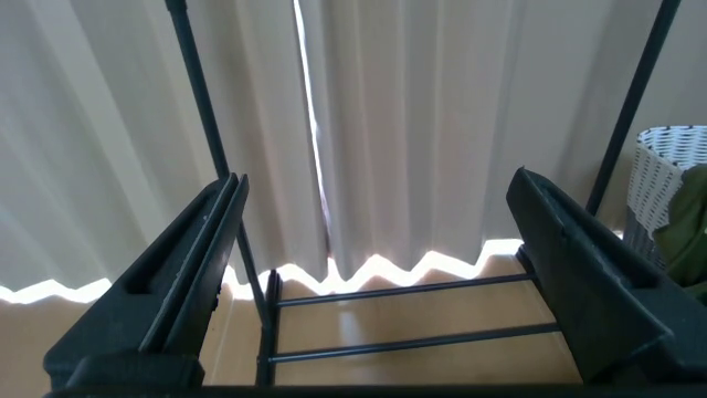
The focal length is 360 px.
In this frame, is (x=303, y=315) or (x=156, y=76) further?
(x=303, y=315)

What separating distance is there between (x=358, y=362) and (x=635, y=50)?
3.040 feet

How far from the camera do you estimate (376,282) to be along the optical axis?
3.402 feet

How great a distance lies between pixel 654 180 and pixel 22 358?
1.53m

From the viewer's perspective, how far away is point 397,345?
2.883ft

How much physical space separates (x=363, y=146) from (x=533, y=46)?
1.381ft

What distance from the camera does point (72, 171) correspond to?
868 mm

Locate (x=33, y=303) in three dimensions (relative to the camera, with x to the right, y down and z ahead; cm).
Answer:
(-96.5, 33.1, 109.7)

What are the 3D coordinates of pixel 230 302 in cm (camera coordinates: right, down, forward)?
(-33.5, 30.1, 102.0)

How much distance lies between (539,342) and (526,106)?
0.56 metres

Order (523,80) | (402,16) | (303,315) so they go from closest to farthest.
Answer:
1. (402,16)
2. (523,80)
3. (303,315)

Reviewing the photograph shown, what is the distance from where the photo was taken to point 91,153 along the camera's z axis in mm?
861

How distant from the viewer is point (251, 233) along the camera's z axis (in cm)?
96.4

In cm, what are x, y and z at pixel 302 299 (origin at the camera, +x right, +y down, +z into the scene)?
(-12.9, 28.5, 100.0)

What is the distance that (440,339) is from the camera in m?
0.88

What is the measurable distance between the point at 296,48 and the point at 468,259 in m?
0.74

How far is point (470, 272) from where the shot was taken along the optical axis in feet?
3.40

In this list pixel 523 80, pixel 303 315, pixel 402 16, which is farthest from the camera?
pixel 303 315

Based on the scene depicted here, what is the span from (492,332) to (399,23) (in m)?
0.74

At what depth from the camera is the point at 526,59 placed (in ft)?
2.56

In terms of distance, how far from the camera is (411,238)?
99.1 centimetres

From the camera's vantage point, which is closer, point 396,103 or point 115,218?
point 396,103

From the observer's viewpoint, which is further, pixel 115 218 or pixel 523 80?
pixel 115 218
